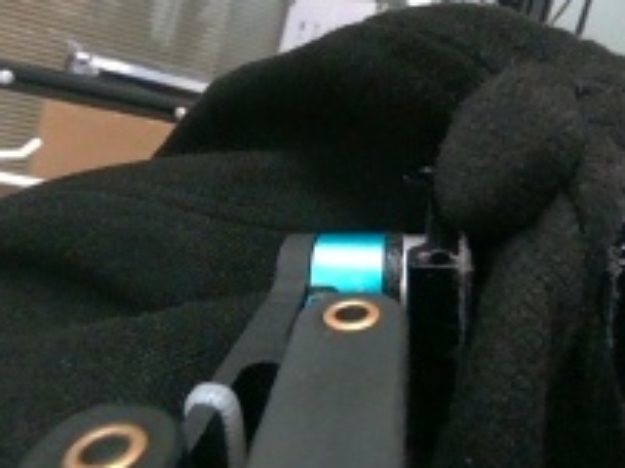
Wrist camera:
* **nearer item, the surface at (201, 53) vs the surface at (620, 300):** surface at (620, 300)
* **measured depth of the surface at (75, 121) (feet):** 6
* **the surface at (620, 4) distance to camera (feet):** 10
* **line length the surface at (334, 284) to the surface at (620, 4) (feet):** 12
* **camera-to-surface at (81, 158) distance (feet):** 6
